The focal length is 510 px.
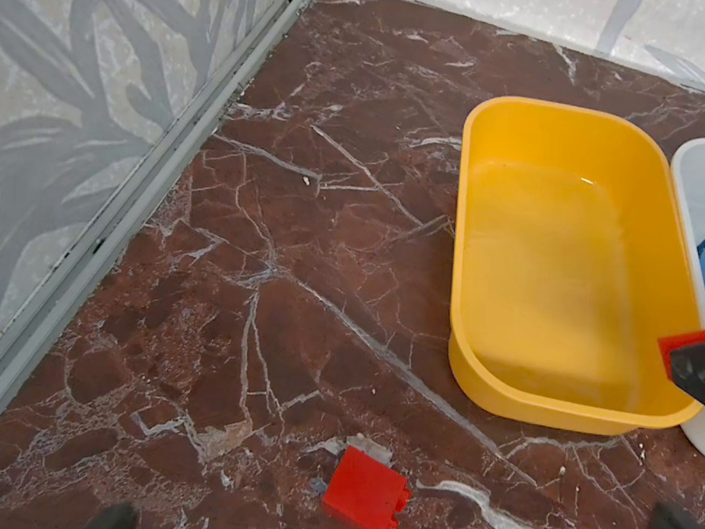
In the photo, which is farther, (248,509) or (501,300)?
(501,300)

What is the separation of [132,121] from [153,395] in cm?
25.4

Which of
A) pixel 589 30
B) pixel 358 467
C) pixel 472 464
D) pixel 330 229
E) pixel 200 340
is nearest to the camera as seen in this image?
pixel 358 467

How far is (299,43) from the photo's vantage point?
1.755ft

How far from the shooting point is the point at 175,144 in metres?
0.51

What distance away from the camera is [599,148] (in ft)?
1.39

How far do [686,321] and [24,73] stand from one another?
0.47 meters

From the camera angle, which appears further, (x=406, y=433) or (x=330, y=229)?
(x=330, y=229)

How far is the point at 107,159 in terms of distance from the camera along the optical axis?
0.47 metres

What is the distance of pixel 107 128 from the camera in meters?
0.45

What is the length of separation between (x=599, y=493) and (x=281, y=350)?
227mm

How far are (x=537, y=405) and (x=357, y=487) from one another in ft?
0.36

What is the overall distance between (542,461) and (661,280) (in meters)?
0.15

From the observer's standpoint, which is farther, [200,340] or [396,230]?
[396,230]

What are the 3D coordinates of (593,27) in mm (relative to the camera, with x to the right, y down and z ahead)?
(284, -260, 572)

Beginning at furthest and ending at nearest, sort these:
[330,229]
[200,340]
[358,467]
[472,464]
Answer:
[330,229] → [200,340] → [472,464] → [358,467]

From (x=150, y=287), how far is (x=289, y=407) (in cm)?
13.4

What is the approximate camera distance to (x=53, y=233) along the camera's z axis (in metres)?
0.43

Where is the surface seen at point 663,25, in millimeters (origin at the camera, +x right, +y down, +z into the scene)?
(350, -251, 541)

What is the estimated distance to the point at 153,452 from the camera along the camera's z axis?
0.33 meters

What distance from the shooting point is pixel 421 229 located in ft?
1.38

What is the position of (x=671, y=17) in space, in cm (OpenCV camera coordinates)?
(35.4, -25.6, 53.3)

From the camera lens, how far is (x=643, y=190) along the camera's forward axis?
0.40m
